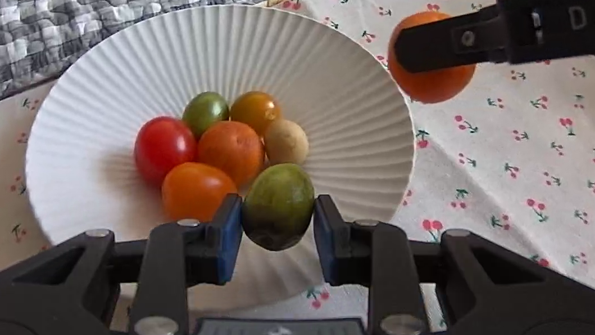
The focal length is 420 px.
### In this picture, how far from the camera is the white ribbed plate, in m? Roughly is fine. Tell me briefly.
Roughly 0.27 m.

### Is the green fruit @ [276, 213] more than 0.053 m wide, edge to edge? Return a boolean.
False

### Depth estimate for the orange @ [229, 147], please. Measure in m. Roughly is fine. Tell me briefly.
0.22 m, roughly.

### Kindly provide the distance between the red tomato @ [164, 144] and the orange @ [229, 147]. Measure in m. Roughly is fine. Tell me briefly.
Somewhere around 0.03 m.

